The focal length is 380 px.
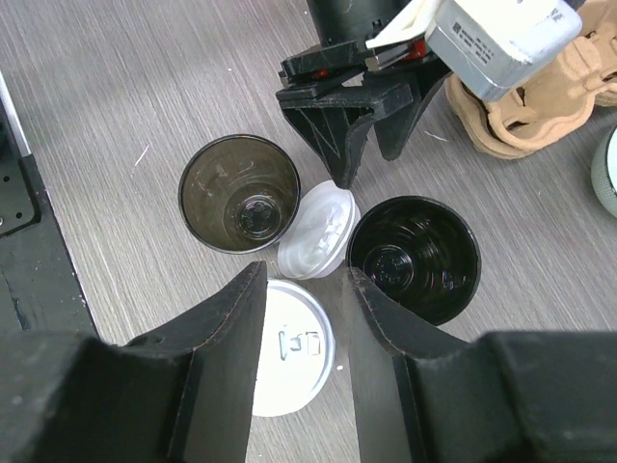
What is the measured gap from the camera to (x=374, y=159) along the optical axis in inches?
14.59

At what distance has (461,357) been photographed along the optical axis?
0.042 m

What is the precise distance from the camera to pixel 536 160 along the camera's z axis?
1.206ft

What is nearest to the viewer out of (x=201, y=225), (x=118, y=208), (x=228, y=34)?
(x=201, y=225)

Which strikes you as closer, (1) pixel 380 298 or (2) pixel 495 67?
(1) pixel 380 298

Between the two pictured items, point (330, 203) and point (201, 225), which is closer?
point (201, 225)

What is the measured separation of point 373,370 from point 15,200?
413mm

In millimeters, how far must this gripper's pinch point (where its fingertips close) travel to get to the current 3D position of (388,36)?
116

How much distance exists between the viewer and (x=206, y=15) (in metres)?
0.399

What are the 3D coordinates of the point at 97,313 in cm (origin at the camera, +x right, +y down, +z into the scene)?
(-19.9, 7.8, 35.1)

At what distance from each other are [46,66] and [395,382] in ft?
1.587

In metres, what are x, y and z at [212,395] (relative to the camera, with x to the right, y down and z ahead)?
(-0.019, 0.032, 0.072)

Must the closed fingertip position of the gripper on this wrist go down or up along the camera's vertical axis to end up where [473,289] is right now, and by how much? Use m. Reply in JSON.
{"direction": "down", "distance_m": 0.020}

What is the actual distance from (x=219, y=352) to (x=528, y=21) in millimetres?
146

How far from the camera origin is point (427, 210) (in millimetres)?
264

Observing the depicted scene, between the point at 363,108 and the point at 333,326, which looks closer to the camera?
the point at 363,108

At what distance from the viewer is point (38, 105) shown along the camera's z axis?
0.386m

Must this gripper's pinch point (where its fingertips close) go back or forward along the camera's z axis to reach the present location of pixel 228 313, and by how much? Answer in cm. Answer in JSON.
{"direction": "back", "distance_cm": 5.5}

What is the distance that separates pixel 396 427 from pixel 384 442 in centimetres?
1.4

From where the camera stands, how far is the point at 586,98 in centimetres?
31.1

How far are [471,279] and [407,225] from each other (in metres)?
0.066

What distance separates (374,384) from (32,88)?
0.469 m

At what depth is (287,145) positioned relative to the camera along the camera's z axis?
0.375 meters

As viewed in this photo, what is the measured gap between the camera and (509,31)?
0.134m

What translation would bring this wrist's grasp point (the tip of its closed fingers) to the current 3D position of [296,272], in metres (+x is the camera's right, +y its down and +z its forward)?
(-0.009, 0.017, 0.175)

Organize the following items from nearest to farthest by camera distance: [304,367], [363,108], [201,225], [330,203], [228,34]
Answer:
1. [363,108]
2. [304,367]
3. [201,225]
4. [330,203]
5. [228,34]

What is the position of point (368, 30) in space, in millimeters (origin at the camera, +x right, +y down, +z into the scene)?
(30, -103, 192)
